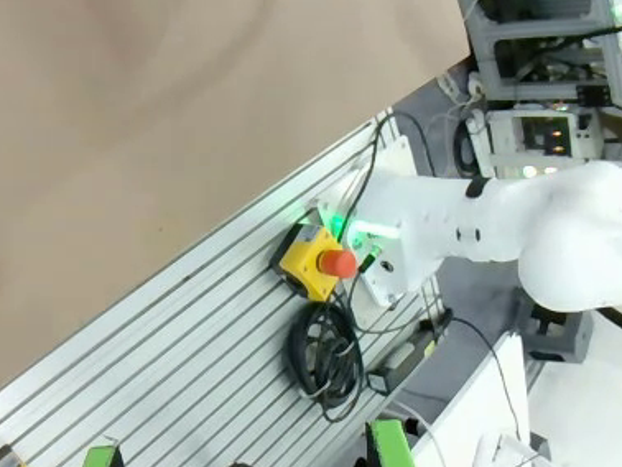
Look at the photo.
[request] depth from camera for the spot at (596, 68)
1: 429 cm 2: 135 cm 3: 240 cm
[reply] 3: 240 cm
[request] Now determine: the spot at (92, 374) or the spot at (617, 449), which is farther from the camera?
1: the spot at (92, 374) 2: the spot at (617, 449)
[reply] 2: the spot at (617, 449)
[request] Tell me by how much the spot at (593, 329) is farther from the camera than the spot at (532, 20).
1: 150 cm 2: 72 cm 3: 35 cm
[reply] 2: 72 cm
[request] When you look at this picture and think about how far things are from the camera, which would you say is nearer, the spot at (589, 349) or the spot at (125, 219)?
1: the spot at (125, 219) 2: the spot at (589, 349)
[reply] 1: the spot at (125, 219)
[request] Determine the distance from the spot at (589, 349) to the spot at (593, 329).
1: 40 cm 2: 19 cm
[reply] 2: 19 cm
